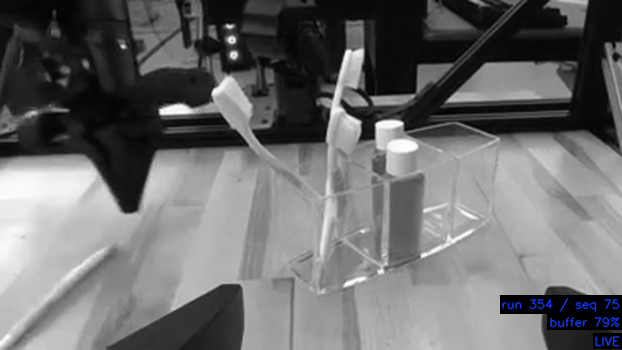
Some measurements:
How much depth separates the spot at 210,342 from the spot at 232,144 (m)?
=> 0.569 meters behind.
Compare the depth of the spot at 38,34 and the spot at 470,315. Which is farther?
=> The spot at 38,34 is deeper.
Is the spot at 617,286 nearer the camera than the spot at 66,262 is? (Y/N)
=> Y
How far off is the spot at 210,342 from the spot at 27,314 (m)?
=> Around 0.346 meters.
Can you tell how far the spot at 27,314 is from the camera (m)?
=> That's 0.374 meters.
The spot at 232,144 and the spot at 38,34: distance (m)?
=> 0.279 meters
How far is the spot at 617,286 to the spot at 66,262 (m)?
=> Roughly 0.426 meters.
